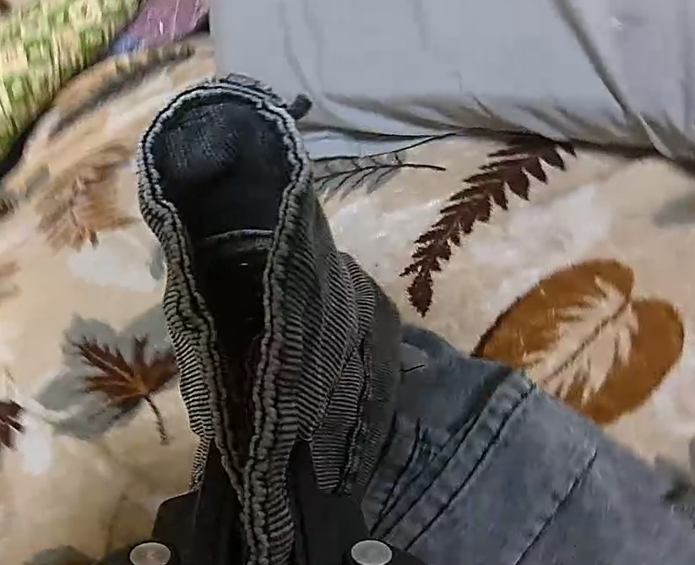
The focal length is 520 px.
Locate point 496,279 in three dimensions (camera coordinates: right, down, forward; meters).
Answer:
(0.105, -0.003, 0.353)

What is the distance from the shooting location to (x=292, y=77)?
1.303 feet

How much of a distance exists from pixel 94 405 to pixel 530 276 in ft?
1.140

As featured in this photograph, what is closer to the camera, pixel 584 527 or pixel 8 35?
pixel 584 527

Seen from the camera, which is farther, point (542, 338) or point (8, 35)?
point (8, 35)

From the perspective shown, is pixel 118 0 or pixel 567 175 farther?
pixel 118 0

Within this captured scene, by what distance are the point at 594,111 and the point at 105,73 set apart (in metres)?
0.589

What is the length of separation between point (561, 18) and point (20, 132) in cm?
66.5

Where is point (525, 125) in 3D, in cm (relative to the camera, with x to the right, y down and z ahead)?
(13.4, -11.4, 35.5)

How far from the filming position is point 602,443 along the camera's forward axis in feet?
0.791

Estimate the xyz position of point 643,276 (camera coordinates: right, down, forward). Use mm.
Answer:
(206, -7, 316)

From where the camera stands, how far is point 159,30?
0.619 m

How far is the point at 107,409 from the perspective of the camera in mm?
371

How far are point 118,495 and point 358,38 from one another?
1.264 ft

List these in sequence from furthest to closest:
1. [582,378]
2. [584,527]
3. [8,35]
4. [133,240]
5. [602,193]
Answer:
[8,35], [133,240], [602,193], [582,378], [584,527]

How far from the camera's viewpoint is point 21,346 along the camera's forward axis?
0.433 m

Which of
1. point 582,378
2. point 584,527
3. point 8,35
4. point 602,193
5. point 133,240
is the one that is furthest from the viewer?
point 8,35

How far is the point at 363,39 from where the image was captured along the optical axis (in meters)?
0.364

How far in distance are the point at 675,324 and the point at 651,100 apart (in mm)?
144

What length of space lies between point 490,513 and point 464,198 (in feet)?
0.786

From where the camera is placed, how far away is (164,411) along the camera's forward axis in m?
0.356

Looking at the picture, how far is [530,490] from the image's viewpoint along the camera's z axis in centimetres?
23.6

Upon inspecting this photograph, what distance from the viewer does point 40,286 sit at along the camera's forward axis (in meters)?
0.470
